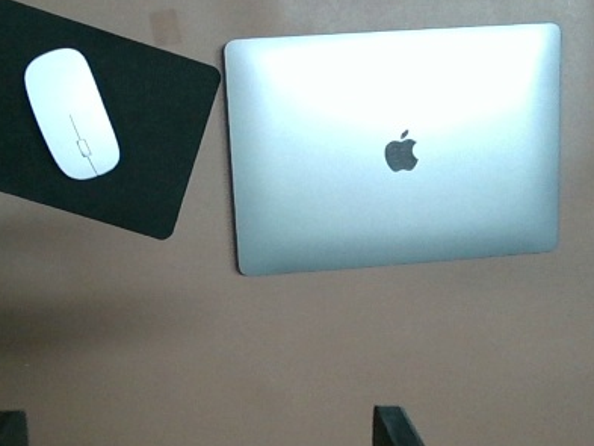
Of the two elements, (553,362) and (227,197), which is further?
(553,362)

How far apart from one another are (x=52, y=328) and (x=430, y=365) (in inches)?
14.20

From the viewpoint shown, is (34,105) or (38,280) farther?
(38,280)

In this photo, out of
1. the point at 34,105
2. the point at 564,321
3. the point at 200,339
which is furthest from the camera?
the point at 564,321

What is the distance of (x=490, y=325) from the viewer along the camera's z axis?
23.18 inches

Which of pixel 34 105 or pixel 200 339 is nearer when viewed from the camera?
pixel 34 105

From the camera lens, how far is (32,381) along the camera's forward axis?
20.87 inches

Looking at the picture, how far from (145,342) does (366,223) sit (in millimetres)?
232

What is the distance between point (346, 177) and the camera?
53.4cm

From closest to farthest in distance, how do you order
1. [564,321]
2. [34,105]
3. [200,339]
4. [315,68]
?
[34,105] → [315,68] → [200,339] → [564,321]

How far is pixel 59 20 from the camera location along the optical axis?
47.6cm

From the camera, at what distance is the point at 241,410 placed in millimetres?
566

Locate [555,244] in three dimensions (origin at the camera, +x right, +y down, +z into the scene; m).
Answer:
(0.243, 0.019, 0.580)

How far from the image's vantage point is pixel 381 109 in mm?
527

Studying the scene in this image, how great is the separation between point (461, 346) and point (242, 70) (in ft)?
1.104

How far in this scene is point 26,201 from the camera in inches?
19.67

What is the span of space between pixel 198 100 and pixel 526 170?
307 millimetres

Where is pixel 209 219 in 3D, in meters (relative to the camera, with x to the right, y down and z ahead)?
(-0.080, -0.003, 0.528)

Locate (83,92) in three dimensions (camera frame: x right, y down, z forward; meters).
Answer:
(-0.178, -0.108, 0.470)

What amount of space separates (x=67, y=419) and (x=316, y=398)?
238mm

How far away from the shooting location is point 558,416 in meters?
0.618

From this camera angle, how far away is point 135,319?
53.4cm
